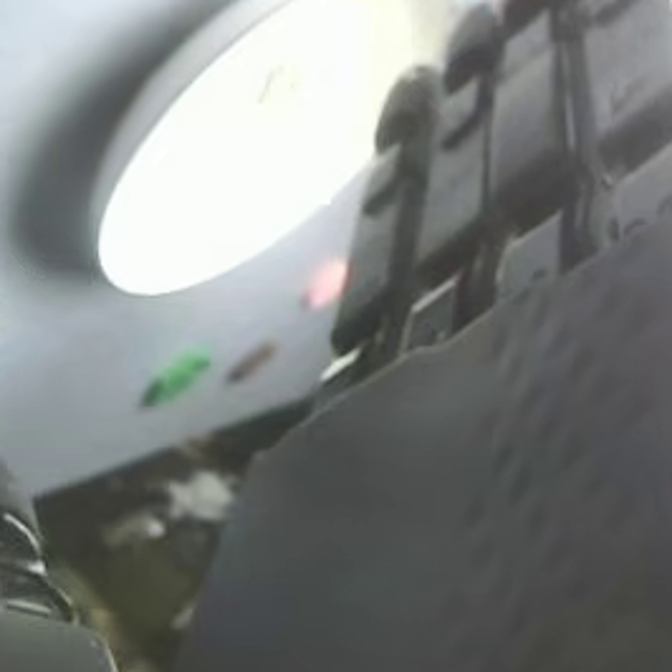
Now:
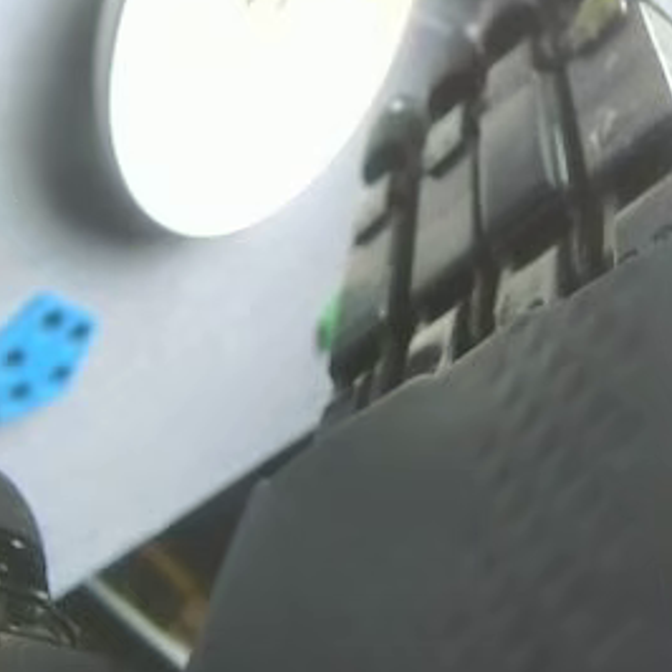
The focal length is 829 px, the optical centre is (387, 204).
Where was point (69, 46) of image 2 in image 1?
[101, 91]
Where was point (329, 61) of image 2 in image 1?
[297, 168]
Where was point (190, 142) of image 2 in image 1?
[157, 204]
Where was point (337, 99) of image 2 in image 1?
[288, 201]
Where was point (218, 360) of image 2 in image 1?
[62, 394]
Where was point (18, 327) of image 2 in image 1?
out of view
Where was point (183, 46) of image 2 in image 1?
[191, 119]
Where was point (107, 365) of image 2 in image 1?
out of view
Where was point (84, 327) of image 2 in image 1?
out of view
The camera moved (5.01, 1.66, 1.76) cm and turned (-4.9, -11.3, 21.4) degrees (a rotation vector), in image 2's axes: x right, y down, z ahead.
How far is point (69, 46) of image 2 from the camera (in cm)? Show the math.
In image 1: (101, 91)
Lens distortion: small
Without the rotation = (101, 91) rotated by (4.9, 11.3, -21.4) degrees = (236, 106)
Disparity in x = 236 - 69 = 167 px
Pixels from centre = 236 - 387 = -151 px
Depth = (focal length * move right - pixels from centre * move ahead) / disparity = (829 * 5.01 - (-151) * 1.76) / 167 = (4153.29 - (-265.76)) / 167 = 4419.05 / 167 = 26.5 cm
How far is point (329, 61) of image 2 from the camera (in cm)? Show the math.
In image 1: (297, 168)
Lens distortion: small
Without the rotation = (297, 168) rotated by (4.9, 11.3, -21.4) degrees = (437, 103)
Disparity in x = 437 - 329 = 108 px
Pixels from centre = 437 - 387 = 50 px
Depth = (focal length * move right - pixels from centre * move ahead) / disparity = (829 * 5.01 - 50 * 1.76) / 108 = (4153.29 - 88) / 108 = 4065.29 / 108 = 37.6 cm
